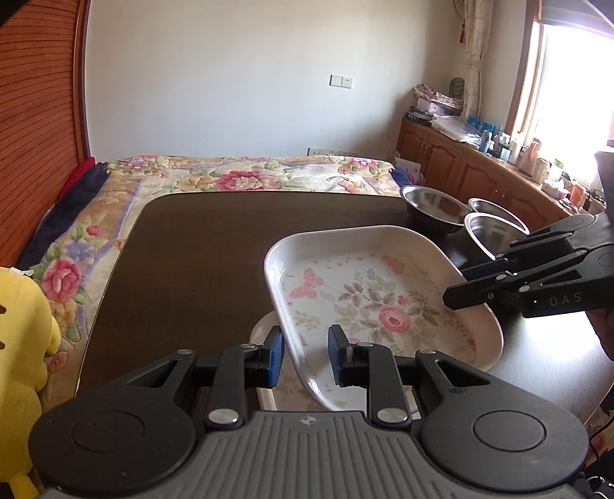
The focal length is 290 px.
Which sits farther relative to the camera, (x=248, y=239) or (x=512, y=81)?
(x=512, y=81)

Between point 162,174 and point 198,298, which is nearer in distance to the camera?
point 198,298

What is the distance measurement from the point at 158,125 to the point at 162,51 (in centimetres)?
55.5

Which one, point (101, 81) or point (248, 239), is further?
point (101, 81)

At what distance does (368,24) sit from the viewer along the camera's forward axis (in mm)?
1504

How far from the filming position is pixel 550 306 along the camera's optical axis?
0.121m

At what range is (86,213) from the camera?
65.5 centimetres

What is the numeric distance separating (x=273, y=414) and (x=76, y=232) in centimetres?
81.5

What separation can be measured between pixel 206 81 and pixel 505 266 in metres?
2.052

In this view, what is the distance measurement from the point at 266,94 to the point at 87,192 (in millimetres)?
1443

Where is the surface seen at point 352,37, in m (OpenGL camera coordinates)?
(0.296, 1.667, -1.562)

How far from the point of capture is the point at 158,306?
0.236 meters

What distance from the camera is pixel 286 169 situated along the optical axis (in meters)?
1.259

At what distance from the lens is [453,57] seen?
5.671ft

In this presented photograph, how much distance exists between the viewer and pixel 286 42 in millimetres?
1512

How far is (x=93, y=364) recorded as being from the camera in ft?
0.568

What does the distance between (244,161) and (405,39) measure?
167.8 centimetres

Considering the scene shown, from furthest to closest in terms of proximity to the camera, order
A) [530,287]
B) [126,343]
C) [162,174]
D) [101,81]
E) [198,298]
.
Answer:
[101,81] > [162,174] > [198,298] > [126,343] > [530,287]

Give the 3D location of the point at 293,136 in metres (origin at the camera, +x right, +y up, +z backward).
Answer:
(-0.130, 0.980, -1.984)

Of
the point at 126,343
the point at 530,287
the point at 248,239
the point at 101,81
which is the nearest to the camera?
the point at 530,287

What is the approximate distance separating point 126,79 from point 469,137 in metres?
2.350

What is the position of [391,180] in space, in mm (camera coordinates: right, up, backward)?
(393, 431, -1329)

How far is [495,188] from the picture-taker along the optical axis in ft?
4.345
